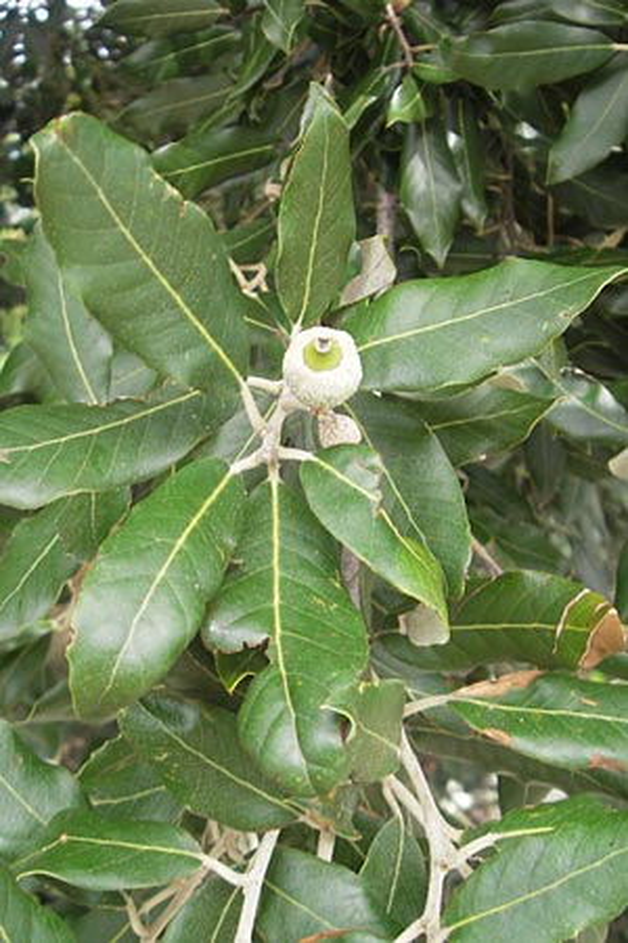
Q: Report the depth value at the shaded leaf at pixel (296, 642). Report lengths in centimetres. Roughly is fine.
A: 32
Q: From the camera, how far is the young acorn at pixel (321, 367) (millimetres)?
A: 325
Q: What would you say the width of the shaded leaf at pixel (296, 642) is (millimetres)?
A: 25
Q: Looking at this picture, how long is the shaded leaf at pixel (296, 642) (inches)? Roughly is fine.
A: 2
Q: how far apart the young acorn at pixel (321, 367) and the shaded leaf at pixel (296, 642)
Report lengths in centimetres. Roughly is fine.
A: 5
